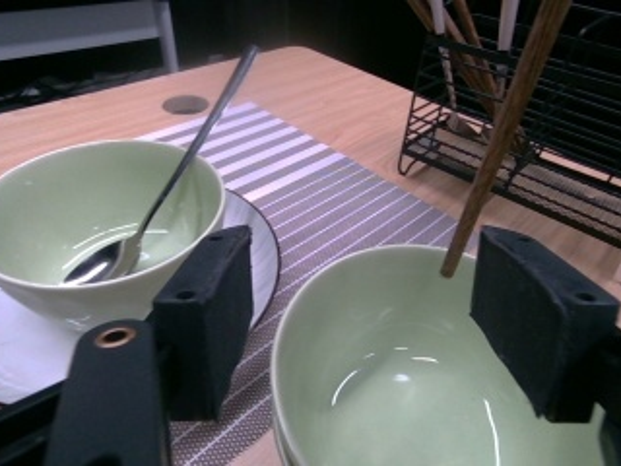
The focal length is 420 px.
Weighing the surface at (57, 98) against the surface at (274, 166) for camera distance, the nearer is the surface at (274, 166).
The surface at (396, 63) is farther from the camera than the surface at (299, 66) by twenty-eight inches.
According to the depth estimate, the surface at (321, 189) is fourteen inches from the camera.
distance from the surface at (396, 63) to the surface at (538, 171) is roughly thirty-nine inches
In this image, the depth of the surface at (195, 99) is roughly nineteen inches.
